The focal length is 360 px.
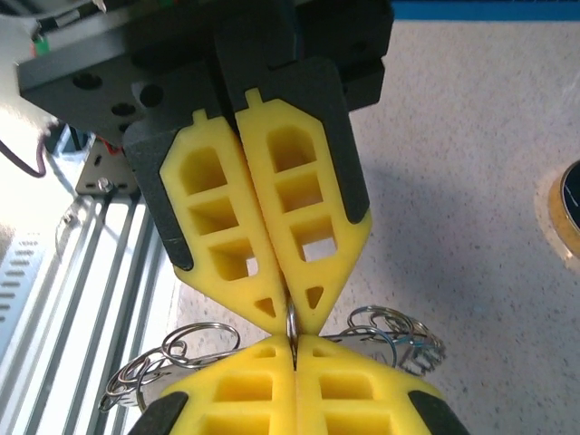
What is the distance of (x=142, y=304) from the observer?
32.6cm

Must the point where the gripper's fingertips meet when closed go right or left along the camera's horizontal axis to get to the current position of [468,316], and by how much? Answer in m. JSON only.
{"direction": "right", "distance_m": 0.158}

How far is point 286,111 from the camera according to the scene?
86 mm

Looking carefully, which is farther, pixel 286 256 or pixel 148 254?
pixel 148 254

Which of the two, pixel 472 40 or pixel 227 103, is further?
pixel 472 40

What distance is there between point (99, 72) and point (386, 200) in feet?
1.08

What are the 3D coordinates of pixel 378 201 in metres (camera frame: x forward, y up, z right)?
(0.379, 0.021, 0.093)

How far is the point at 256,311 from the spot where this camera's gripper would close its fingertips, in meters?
0.01

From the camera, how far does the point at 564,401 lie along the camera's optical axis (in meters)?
0.28

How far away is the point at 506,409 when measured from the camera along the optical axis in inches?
10.99

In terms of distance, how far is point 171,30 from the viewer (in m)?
0.08

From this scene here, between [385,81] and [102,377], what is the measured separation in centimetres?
46.6

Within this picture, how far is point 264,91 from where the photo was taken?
0.09 m

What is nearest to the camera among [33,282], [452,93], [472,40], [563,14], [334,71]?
[334,71]

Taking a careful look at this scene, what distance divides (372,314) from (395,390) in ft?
0.86

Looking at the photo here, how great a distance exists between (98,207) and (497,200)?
427 millimetres

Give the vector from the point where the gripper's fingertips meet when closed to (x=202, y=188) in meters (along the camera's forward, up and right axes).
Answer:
(0.003, 0.044, -0.025)

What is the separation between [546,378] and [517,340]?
0.03 metres

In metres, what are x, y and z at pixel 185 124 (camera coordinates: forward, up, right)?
(0.089, 0.024, -0.027)

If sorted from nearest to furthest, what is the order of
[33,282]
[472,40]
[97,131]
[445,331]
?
[97,131] → [445,331] → [33,282] → [472,40]

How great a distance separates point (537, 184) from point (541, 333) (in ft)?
0.56

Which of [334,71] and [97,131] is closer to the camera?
[334,71]

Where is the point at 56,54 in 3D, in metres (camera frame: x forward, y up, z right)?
(0.087, 0.041, -0.058)

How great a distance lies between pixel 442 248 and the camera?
351mm

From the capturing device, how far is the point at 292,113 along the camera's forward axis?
8.6 cm

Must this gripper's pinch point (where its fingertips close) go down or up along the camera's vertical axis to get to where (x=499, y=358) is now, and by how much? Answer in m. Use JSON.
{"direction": "down", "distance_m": 0.082}

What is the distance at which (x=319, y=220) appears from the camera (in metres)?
0.09
